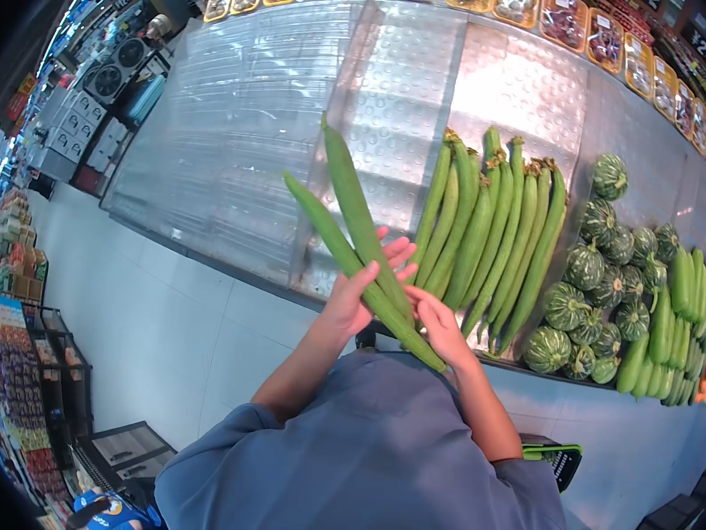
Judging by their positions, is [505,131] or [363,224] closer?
[363,224]

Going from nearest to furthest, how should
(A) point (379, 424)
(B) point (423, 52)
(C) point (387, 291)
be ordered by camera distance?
(A) point (379, 424) < (C) point (387, 291) < (B) point (423, 52)

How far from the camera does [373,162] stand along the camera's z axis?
581 millimetres

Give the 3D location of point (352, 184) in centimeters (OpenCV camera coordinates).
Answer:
(-0.1, -9.9, 32.8)

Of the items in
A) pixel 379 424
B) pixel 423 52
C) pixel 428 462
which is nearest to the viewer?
pixel 428 462

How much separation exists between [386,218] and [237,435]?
519 mm

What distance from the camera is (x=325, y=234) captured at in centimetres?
37.3

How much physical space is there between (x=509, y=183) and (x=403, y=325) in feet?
1.226

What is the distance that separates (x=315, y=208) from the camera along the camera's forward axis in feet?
1.243

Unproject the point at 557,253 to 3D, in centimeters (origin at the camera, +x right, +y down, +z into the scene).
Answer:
(46.9, -2.6, 49.4)

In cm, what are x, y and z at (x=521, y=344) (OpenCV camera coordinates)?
(42.1, 20.1, 56.7)

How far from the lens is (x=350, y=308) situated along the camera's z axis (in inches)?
14.52

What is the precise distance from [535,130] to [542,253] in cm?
27.6

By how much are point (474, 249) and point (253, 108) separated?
64.2 centimetres

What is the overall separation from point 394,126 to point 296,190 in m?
0.304

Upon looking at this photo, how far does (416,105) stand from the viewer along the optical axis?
1.681 ft

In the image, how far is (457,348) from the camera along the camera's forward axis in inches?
15.31

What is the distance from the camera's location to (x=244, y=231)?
2.305 ft

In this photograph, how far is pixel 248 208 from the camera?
68.2 centimetres

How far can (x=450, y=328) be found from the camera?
1.285ft

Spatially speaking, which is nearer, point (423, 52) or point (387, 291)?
point (387, 291)

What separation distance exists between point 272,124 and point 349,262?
45.8cm

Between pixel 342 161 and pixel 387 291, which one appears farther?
pixel 387 291
